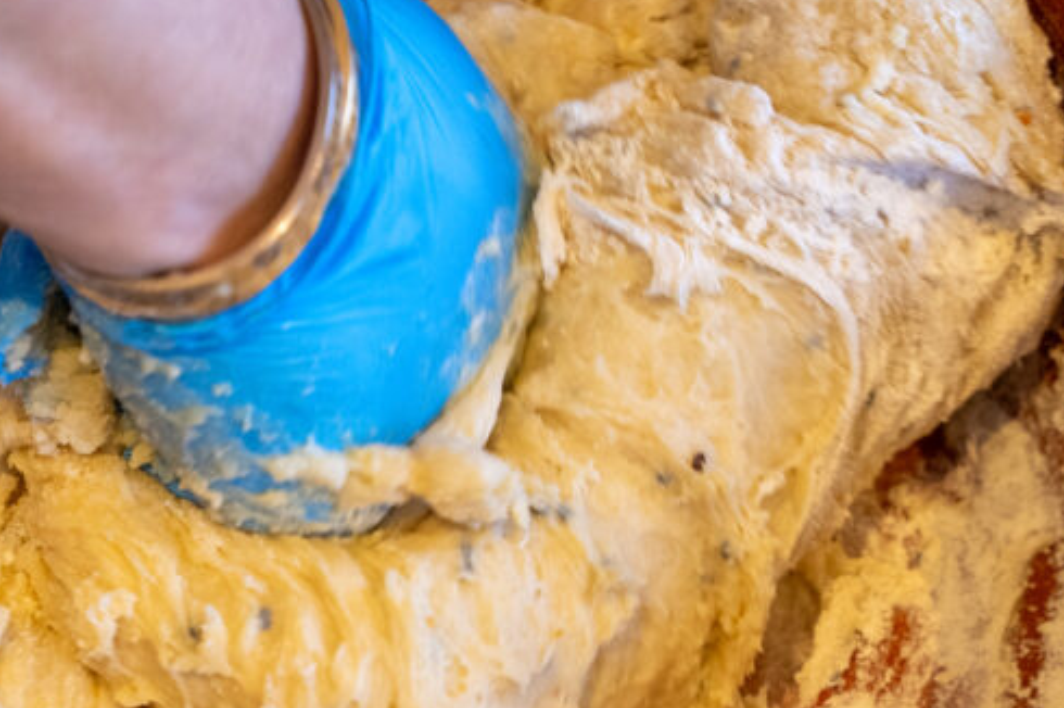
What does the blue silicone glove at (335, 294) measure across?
10.2 centimeters
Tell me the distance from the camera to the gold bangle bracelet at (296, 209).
38.9 centimeters
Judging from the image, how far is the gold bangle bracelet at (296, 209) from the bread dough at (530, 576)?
10.2 centimeters
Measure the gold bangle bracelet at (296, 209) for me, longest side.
6.4 centimeters
